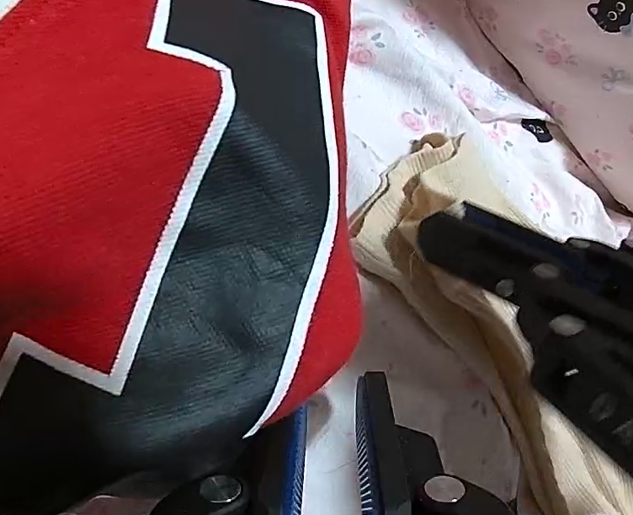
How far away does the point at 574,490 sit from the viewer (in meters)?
0.165

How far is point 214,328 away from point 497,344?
0.123 meters

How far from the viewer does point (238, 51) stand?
9.1 cm

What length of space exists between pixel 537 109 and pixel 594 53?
0.059 meters

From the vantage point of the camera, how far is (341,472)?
0.471ft

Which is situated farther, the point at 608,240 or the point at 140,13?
the point at 608,240

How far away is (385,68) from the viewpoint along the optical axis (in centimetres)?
24.1

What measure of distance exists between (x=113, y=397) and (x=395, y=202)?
137 millimetres

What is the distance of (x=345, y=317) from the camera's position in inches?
3.69

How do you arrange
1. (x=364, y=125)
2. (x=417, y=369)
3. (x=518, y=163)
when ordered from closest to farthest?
(x=417, y=369)
(x=364, y=125)
(x=518, y=163)

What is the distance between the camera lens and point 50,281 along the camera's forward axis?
63mm

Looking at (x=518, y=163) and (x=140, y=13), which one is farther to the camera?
(x=518, y=163)

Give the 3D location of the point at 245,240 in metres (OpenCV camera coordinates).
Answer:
(-0.012, -0.003, 0.083)

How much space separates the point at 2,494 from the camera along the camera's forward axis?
0.064 meters

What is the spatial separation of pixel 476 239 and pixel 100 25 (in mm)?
120

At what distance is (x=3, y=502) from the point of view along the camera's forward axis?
65 mm

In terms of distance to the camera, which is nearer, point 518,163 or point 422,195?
point 422,195

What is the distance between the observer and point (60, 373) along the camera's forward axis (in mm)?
66

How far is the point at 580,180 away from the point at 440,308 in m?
0.237

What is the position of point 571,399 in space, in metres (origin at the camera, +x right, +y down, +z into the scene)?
(0.056, 0.031, 0.100)

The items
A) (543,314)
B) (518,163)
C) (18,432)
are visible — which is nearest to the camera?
(18,432)

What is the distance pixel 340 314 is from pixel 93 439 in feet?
0.157

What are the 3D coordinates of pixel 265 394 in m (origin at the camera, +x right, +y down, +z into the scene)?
(-0.008, 0.023, 0.082)
